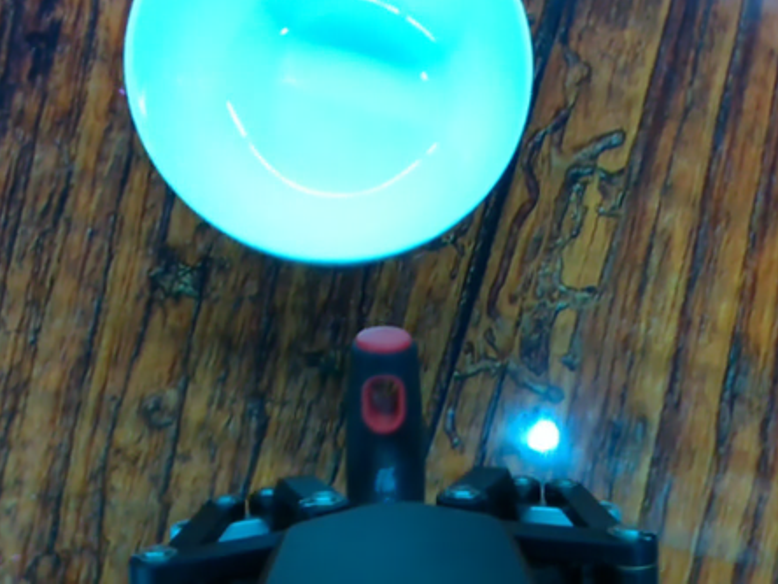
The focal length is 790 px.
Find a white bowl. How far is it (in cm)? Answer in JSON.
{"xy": [330, 65], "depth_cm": 36.7}
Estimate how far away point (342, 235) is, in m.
0.325
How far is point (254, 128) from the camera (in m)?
0.358
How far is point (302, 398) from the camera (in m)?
0.368
